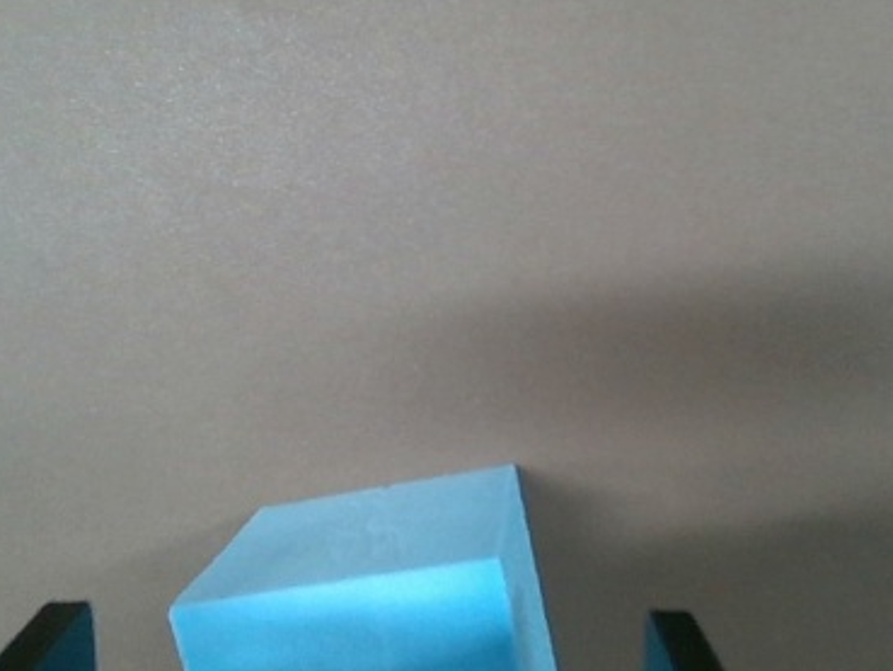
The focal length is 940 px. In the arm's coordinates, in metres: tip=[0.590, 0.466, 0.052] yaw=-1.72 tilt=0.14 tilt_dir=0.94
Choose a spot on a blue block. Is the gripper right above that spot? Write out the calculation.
Blue block: at (366, 645)
Going straight down, the gripper lands at: (377, 628)
Gap right in the image ≈ 0.002 m
Gap up in the image ≈ 0.005 m
Image right, in the arm's axes = (cos(yaw), sin(yaw)) = (cos(-1.72), sin(-1.72)) = (-0.149, -0.989)
Image up, in the arm's axes = (-sin(yaw), cos(yaw)) = (0.989, -0.149)
Move = gap right × image right + gap up × image up = 0.002 × (-0.149, -0.989) + 0.005 × (0.989, -0.149) = (0.005, -0.003) m
Target = tip + move = (0.590, 0.466) + (0.005, -0.003) = (0.595, 0.463) m
Length of the move = √(0.005² + (-0.003)²) = 0.006 m
Lined up (within 0.02 m)? 0.006 < 0.02, so yes
